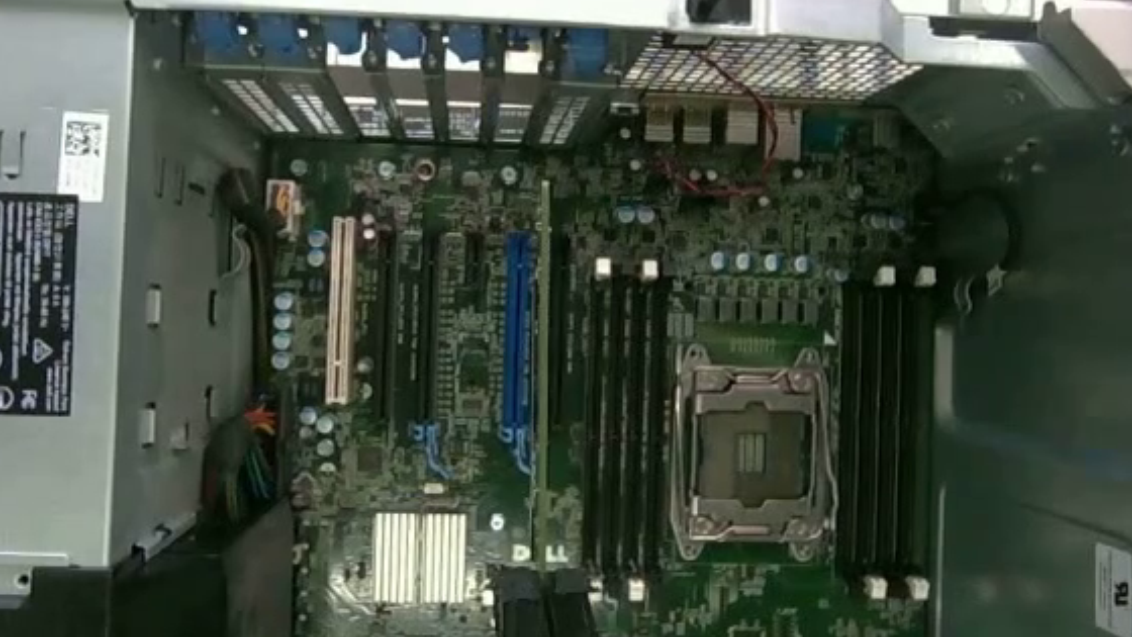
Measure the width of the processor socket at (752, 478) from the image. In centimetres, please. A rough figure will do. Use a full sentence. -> Width-wise, the processor socket at (752, 478) comes in at 8 cm.
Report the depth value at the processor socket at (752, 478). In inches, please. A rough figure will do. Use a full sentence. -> The range from the camera to the processor socket at (752, 478) is 15 in.
